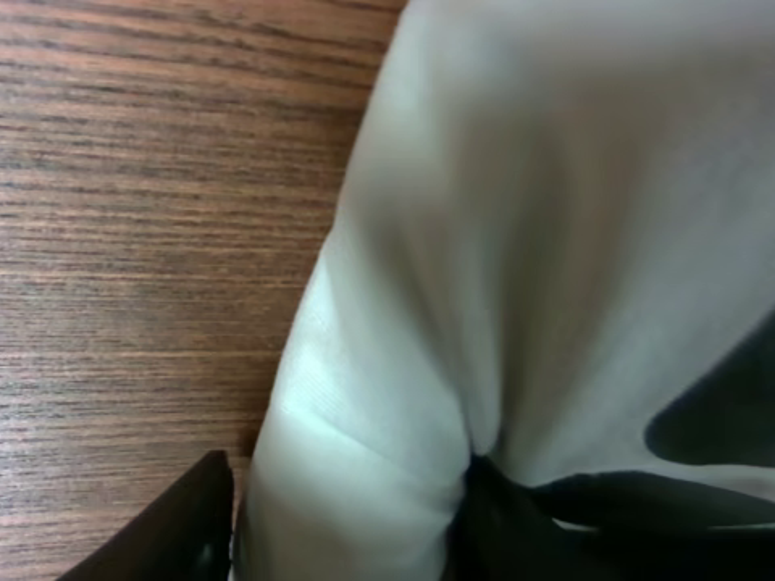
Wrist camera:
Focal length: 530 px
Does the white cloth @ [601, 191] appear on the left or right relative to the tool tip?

right

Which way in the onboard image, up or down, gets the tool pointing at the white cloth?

up

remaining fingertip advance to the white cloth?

0.021 m

